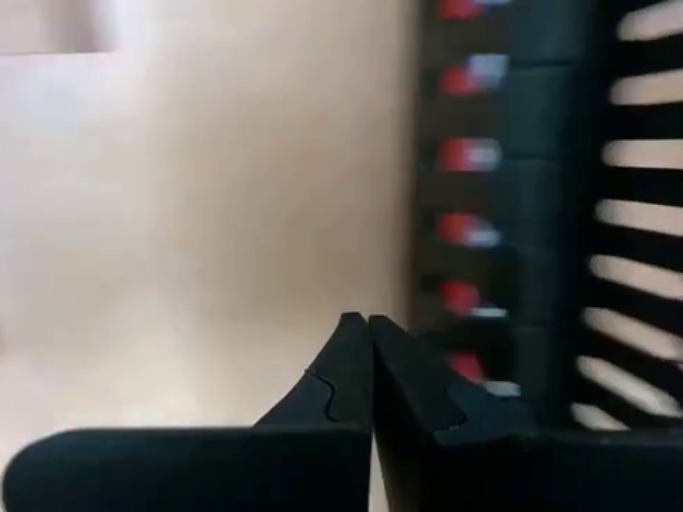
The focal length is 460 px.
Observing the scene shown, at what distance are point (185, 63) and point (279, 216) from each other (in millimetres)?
40

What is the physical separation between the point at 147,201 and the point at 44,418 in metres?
0.060

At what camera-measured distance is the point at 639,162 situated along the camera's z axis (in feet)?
0.348

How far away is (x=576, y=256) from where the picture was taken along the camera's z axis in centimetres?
11.3

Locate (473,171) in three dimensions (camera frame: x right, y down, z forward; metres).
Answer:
(0.029, -0.019, 0.103)

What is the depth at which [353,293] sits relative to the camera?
4.84 inches

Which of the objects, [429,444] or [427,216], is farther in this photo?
[427,216]

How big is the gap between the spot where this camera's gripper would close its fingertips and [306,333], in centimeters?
2.1

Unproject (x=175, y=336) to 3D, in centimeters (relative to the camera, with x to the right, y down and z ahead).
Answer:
(-4.2, 2.0, 11.4)

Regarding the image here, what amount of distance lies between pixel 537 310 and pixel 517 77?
52 millimetres

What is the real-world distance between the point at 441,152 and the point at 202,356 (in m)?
0.078

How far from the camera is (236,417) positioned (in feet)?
0.401

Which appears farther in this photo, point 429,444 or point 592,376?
point 592,376

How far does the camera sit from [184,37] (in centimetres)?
10.1

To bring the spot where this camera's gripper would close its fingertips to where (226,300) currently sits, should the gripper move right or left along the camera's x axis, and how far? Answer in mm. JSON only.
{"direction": "left", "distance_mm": 36}

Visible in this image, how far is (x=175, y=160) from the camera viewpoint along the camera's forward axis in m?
0.106

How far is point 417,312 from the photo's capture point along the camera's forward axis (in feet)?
0.394

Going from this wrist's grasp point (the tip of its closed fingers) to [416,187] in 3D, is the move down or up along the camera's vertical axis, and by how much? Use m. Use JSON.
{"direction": "up", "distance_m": 0.038}

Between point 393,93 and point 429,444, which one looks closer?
point 429,444

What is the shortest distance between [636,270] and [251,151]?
9.5 centimetres

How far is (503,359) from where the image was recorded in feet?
0.355

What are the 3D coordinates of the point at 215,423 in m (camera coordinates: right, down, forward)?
(-0.034, 0.045, 0.121)

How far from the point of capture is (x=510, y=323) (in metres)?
0.106

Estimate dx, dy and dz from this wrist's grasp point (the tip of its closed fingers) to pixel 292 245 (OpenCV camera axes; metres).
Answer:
(-0.020, -0.023, 0.007)

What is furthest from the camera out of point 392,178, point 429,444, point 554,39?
point 392,178

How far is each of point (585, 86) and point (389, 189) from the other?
5.0 centimetres

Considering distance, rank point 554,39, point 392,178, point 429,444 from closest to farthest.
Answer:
point 429,444, point 554,39, point 392,178
